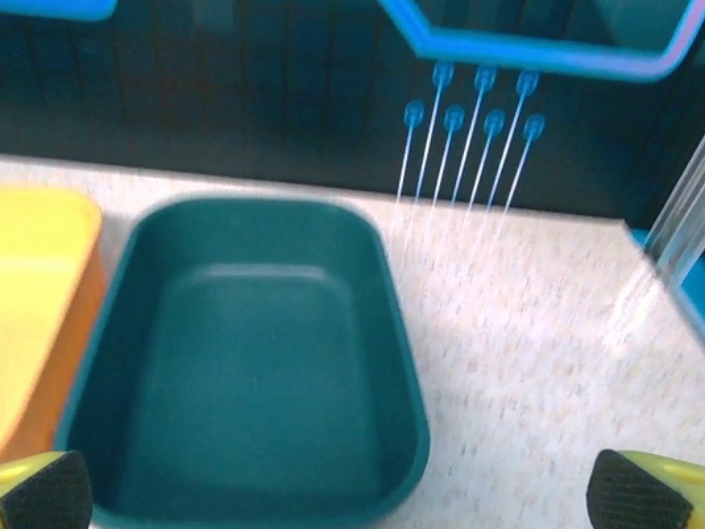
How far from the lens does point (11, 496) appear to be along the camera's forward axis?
6.9cm

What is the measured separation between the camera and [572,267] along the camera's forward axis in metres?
0.464

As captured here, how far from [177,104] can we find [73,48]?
9.7 centimetres

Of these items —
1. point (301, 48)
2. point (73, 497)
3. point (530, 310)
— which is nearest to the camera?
point (73, 497)

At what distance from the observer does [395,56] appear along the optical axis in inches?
17.67

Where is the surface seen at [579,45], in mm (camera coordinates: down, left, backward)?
(-181, -187, -439)

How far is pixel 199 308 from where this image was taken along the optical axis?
367mm

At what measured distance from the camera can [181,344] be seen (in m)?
0.338

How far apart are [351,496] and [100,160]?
1.372 feet

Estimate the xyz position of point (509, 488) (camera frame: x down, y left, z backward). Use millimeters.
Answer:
(126, -88, -287)

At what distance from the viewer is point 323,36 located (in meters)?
0.440

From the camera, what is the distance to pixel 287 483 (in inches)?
10.63

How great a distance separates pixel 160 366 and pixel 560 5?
1.337 feet

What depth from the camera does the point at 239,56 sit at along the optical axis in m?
0.450

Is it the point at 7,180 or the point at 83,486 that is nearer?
the point at 83,486

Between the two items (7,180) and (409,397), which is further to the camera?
(7,180)

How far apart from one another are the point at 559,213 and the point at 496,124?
0.402ft

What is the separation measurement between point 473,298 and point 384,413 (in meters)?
0.161

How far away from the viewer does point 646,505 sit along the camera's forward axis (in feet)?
0.255

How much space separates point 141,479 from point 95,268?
13.2 centimetres

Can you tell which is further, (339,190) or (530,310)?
(339,190)

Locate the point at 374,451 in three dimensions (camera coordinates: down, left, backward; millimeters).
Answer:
(105, -12, -286)

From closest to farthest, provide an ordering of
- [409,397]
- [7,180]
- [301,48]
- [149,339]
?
[409,397], [149,339], [301,48], [7,180]
